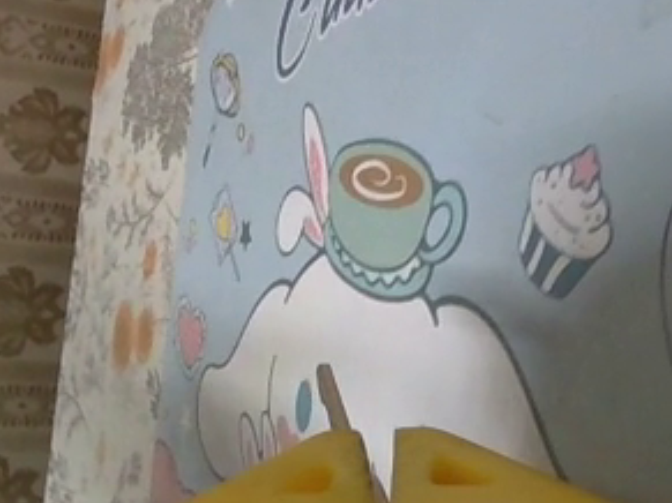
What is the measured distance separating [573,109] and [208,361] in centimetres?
10.9

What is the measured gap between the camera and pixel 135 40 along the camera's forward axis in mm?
562

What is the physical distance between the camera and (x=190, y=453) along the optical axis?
0.192 meters

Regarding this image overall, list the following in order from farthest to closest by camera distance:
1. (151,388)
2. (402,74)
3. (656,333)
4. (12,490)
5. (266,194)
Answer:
(12,490)
(151,388)
(266,194)
(402,74)
(656,333)

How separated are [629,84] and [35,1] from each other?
2.283ft

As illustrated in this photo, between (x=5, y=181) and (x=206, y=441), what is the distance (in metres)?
0.573

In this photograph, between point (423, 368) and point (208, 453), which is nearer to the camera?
point (423, 368)

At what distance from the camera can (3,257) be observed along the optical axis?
2.310ft

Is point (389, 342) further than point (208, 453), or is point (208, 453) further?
point (208, 453)

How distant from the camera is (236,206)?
182 mm

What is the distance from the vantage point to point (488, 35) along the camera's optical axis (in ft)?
0.375

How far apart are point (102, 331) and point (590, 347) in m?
0.486

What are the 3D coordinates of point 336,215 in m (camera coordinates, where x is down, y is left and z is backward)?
(-0.006, 0.000, -0.146)

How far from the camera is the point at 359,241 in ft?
0.454

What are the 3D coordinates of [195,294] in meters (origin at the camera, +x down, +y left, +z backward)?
(0.009, 0.030, -0.197)

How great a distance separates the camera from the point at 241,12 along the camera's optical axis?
189mm

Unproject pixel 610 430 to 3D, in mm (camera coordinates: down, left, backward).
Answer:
(18, -28, -93)

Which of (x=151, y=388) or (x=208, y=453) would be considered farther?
(x=151, y=388)

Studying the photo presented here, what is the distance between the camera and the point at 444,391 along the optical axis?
11.7 centimetres

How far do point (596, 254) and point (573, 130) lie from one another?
1.4 centimetres

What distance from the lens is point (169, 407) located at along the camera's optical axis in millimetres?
205

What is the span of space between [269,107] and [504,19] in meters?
0.070

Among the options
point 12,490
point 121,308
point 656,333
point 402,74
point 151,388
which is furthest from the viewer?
point 12,490
